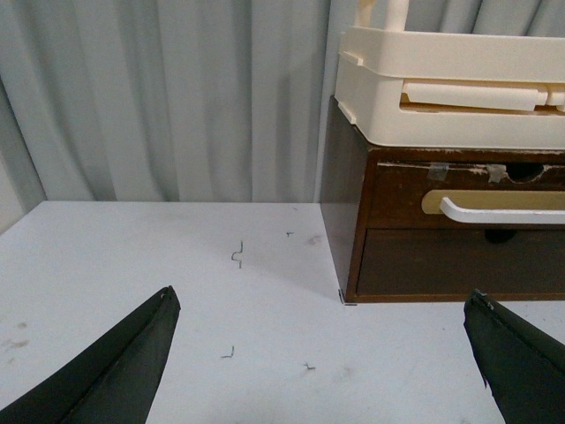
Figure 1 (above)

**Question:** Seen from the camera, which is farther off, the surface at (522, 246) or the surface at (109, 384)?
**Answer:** surface at (522, 246)

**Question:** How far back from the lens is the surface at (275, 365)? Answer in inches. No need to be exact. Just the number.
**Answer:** 15

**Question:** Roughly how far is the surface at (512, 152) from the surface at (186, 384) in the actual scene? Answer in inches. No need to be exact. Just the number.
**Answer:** 16

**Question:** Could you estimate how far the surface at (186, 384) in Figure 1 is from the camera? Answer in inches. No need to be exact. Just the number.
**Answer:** 14

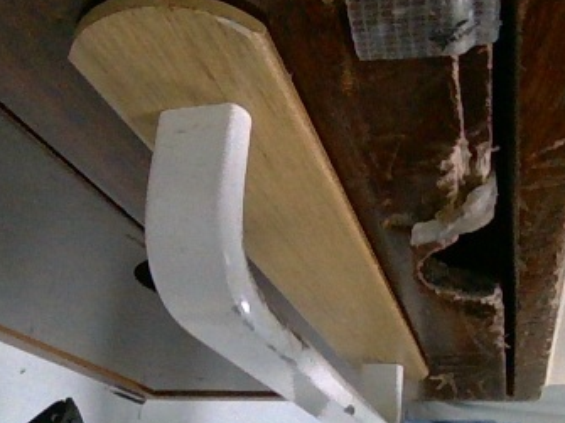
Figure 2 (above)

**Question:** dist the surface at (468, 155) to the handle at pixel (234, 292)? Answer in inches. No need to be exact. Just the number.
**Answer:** 2

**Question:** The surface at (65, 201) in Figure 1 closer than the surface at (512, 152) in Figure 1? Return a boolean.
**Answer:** False

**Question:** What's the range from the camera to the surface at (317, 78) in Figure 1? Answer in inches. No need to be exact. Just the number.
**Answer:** 23

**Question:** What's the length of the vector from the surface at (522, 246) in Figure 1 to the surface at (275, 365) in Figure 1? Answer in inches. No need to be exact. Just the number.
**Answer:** 13

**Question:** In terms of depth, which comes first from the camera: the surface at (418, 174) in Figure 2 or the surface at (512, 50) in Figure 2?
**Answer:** surface at (512, 50) in Figure 2

